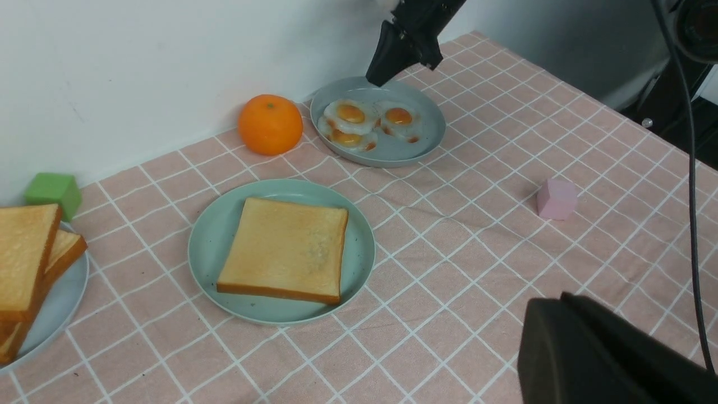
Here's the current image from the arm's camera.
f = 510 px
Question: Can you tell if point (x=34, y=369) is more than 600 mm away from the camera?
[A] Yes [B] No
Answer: B

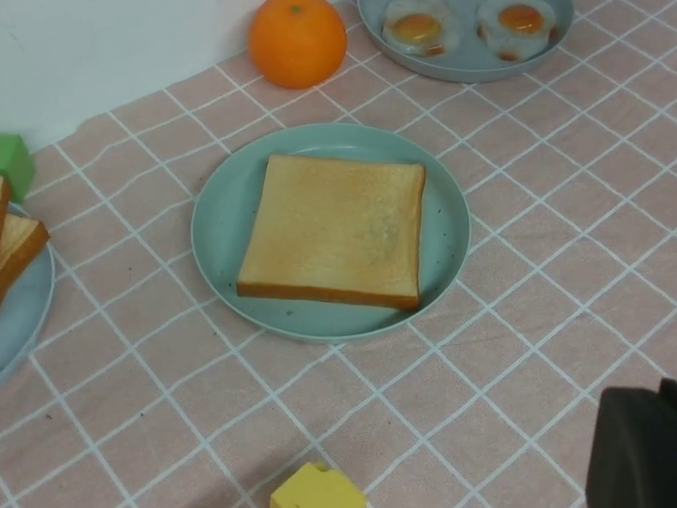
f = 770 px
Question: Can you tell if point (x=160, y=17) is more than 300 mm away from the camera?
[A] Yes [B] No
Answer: A

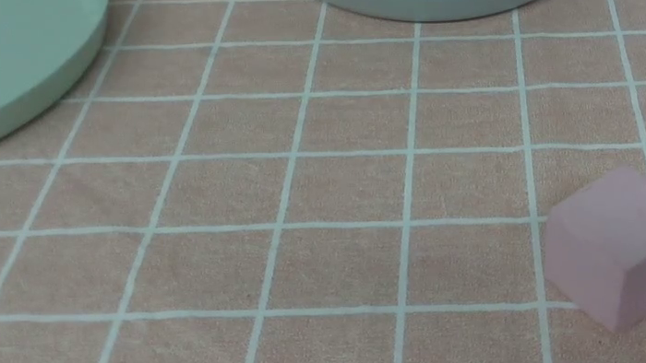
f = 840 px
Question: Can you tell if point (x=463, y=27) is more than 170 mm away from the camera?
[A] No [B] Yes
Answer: B

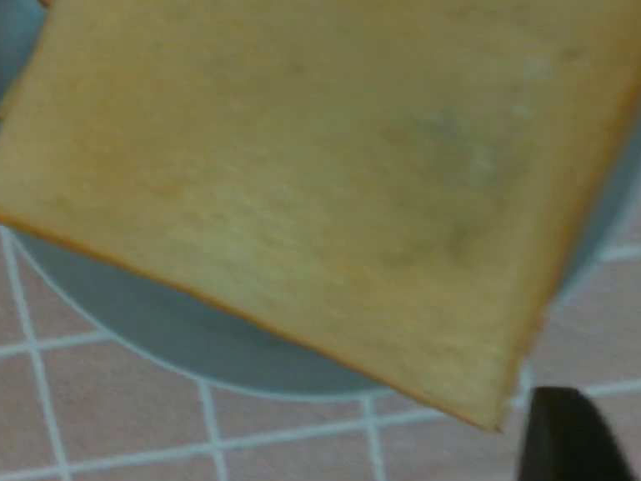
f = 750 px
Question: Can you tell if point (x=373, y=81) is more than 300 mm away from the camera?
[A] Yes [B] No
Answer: B

